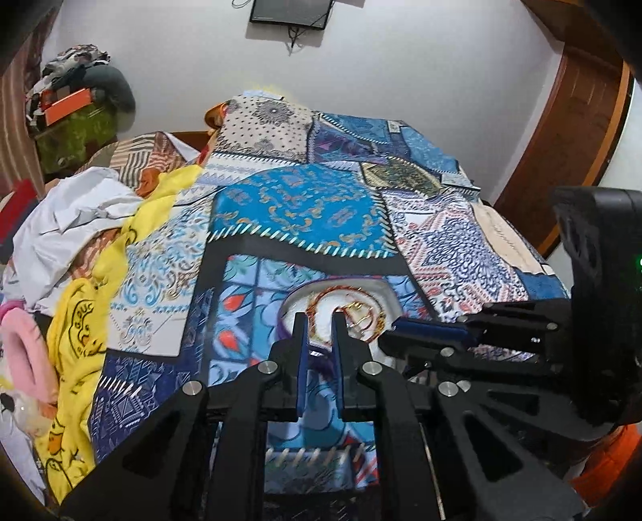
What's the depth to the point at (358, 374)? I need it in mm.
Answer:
It's roughly 76 mm from the lens.
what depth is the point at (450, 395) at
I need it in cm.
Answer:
That's 6.0 cm.
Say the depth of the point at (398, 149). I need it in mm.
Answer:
It's roughly 707 mm from the lens.
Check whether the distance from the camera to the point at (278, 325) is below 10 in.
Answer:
yes
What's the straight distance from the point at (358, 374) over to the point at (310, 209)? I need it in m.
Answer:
Approximately 0.256 m.
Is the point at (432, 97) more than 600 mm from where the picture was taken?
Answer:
yes
